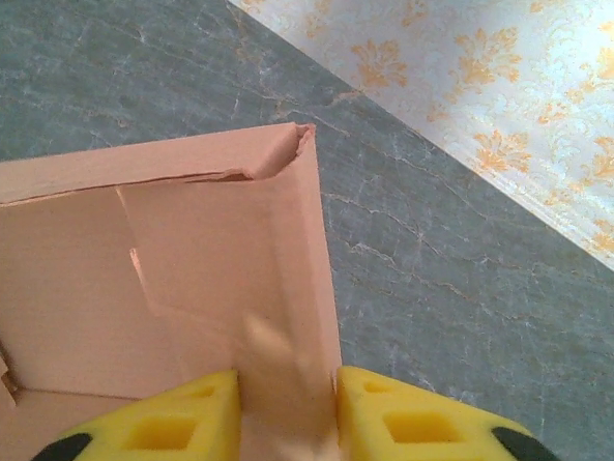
Question: Is the paper box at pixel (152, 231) left or right of the robot hand?
Answer: left

Question: Looking at this photo, what's the depth of the paper box (millimeters)? Digits only.
Answer: 93

